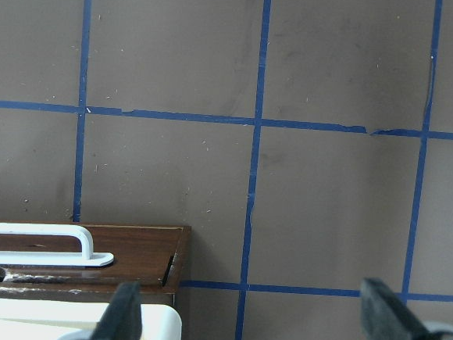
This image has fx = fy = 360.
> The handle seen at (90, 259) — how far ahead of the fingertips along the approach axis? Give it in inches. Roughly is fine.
8 in
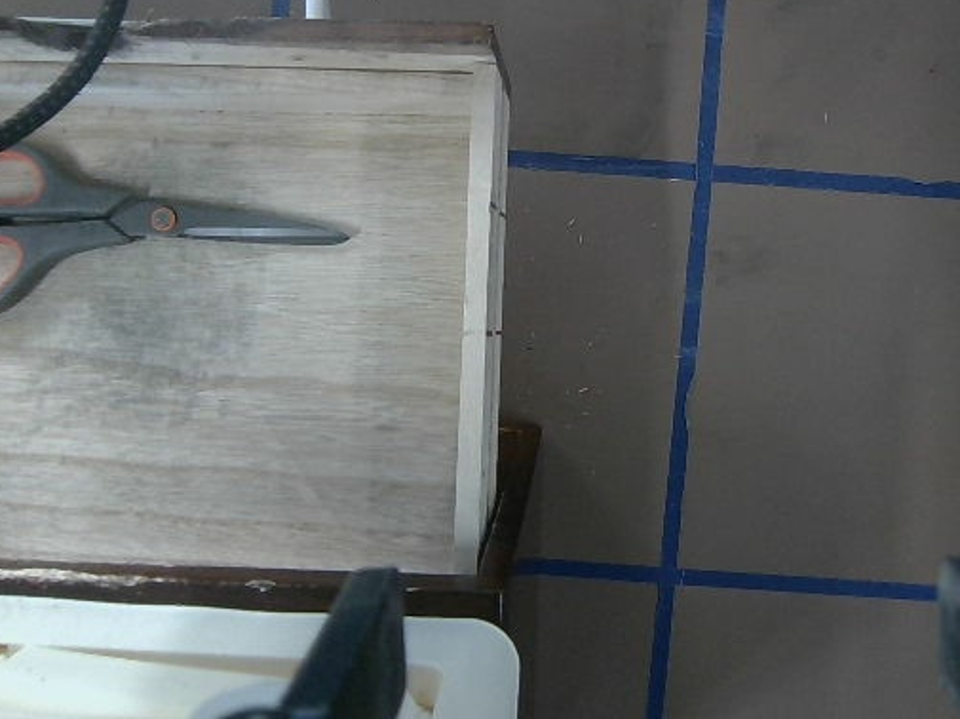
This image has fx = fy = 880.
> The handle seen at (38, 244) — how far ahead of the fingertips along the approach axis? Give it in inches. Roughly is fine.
9 in
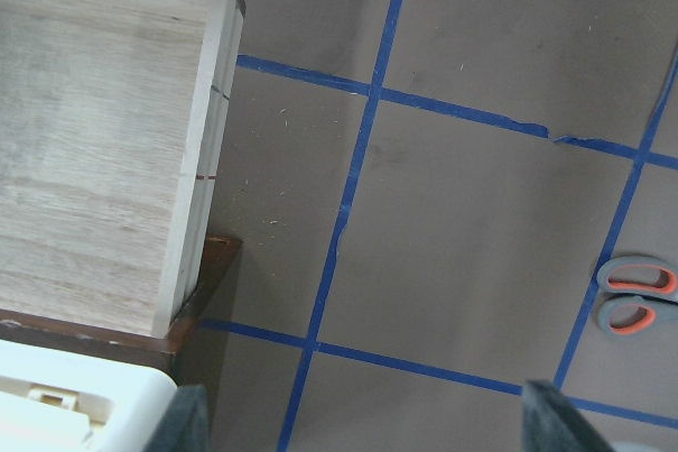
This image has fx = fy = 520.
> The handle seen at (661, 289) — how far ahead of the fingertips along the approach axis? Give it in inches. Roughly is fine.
12 in
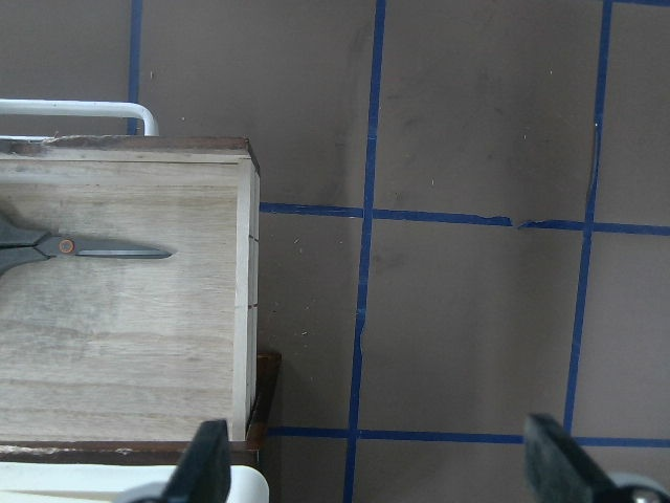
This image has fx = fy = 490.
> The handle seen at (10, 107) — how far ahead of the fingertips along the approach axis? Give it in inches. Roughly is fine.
8 in
